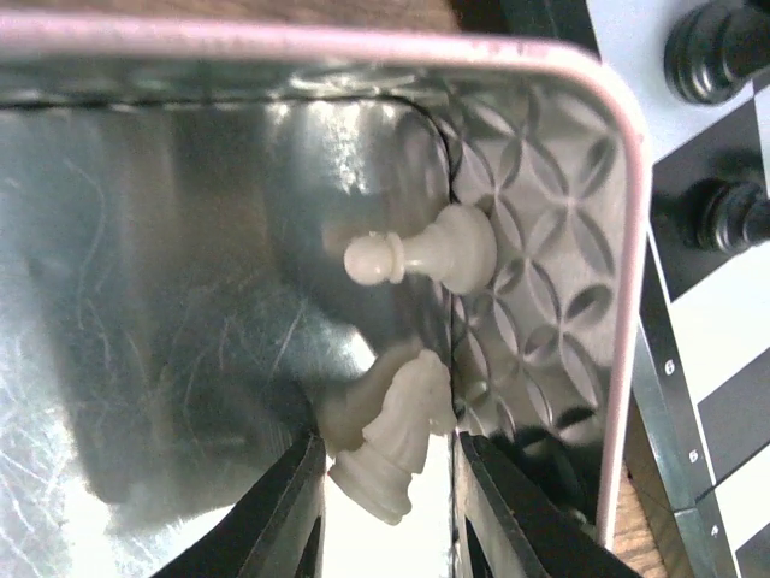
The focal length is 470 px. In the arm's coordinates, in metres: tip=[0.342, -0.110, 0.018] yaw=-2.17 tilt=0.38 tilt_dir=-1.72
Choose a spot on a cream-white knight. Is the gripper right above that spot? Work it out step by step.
Cream-white knight: at (407, 416)
Going straight down, the gripper lands at: (392, 465)
Gap right in the picture ≈ 0.004 m
Gap up in the picture ≈ 0.010 m
Picture right, in the arm's axes = (cos(yaw), sin(yaw)) = (cos(-2.17), sin(-2.17)) = (-0.564, -0.826)
Picture up, in the arm's axes = (-sin(yaw), cos(yaw)) = (0.826, -0.564)
Move = gap right · picture right + gap up · picture up = 0.004 · (-0.564, -0.826) + 0.010 · (0.826, -0.564) = (0.006, -0.009) m
New position = tip + move = (0.342, -0.110) + (0.006, -0.009) = (0.348, -0.119) m
Length of the move = √(0.006² + (-0.009)²) = 0.011 m
Lined up (within 0.02 m)? 0.011 < 0.02, so yes
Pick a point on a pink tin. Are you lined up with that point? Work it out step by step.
Pink tin: at (622, 241)
Going straight down, the gripper lands at: (392, 465)
Gap right in the picture ≈ 0.014 m
Gap up in the picture ≈ 0.051 m
Picture right, in the arm's axes = (cos(yaw), sin(yaw)) = (cos(-2.17), sin(-2.17)) = (-0.564, -0.826)
Picture up, in the arm's axes = (-sin(yaw), cos(yaw)) = (0.826, -0.564)
Move = gap right · picture right + gap up · picture up = 0.014 · (-0.564, -0.826) + 0.051 · (0.826, -0.564) = (0.034, -0.040) m
New position = tip + move = (0.342, -0.110) + (0.034, -0.040) = (0.376, -0.150) m
Length of the move = √(0.034² + (-0.040)²) = 0.052 m
Lined up (within 0.02 m)? 0.052 ≥ 0.02, so no
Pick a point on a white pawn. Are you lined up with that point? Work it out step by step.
White pawn: at (427, 253)
Going straight down, the gripper lands at: (392, 465)
Gap right in the picture ≈ 0.005 m
Gap up in the picture ≈ 0.044 m
Picture right, in the arm's axes = (cos(yaw), sin(yaw)) = (cos(-2.17), sin(-2.17)) = (-0.564, -0.826)
Picture up, in the arm's axes = (-sin(yaw), cos(yaw)) = (0.826, -0.564)
Move = gap right · picture right + gap up · picture up = 0.005 · (-0.564, -0.826) + 0.044 · (0.826, -0.564) = (0.034, -0.029) m
New position = tip + move = (0.342, -0.110) + (0.034, -0.029) = (0.376, -0.139) m
Length of the move = √(0.034² + (-0.029)²) = 0.045 m
Lined up (within 0.02 m)? 0.045 ≥ 0.02, so no
